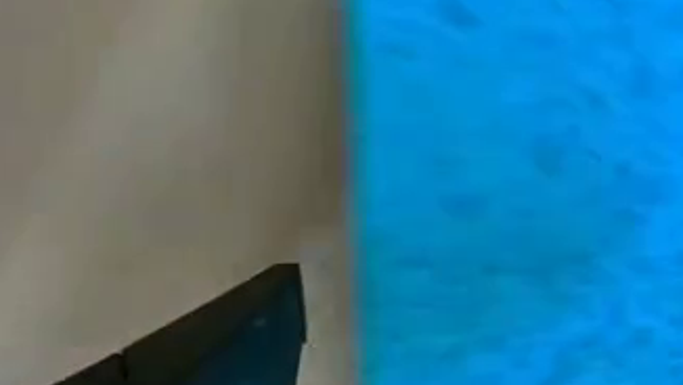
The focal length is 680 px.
Q: Nearer to camera: the point at (116,126), or the blue sponge located at (529,157)?
A: blue sponge located at (529,157)
Q: What's the distance from my viewpoint to the point at (321,250) in cm?
A: 12.9
Q: depth check: the point at (285,323) beyond the point at (112,183)?
A: nope
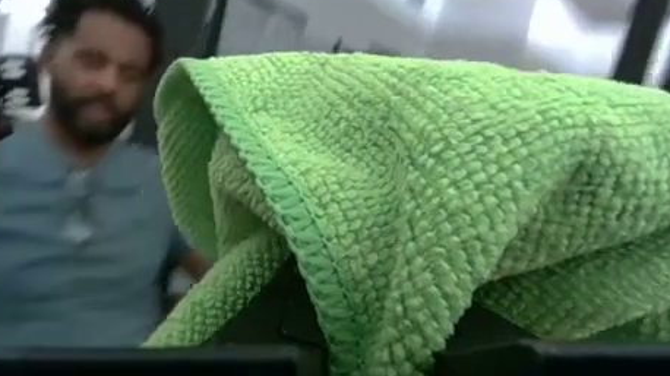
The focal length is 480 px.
Q: Nearer to camera: the point at (375,269), or the person located at (79,226)?
A: point at (375,269)
Q: What's the distance from my viewpoint to the point at (63,95) in cm?
A: 64.9
Q: depth check: the point at (347,177) beyond the point at (63,81)?
A: nope
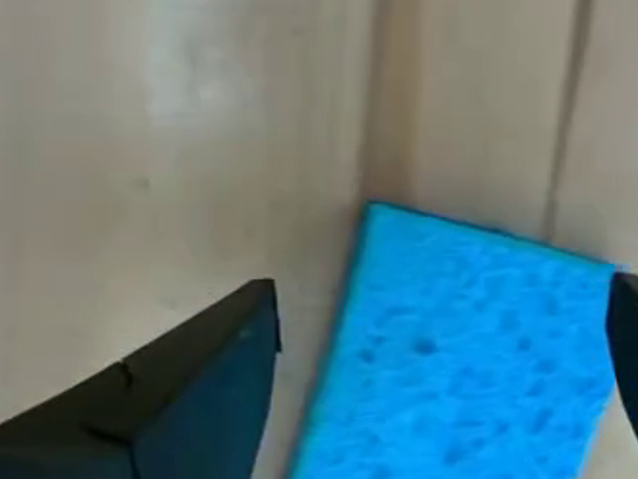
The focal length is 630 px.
Q: What's the distance from my viewpoint to the flat blue sponge located at (446,386) in cm?
A: 14.2
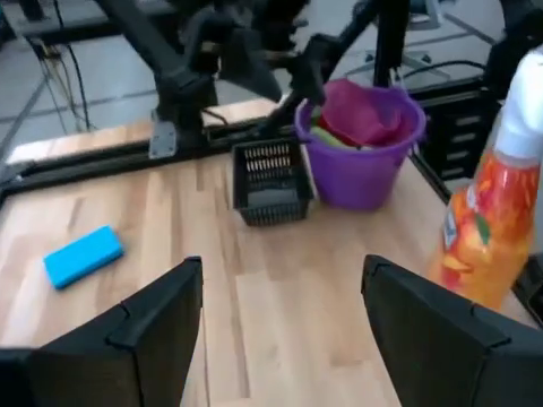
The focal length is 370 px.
Q: What's the distance from my viewpoint to the small black basket located at (272,180) in cm?
A: 61.6
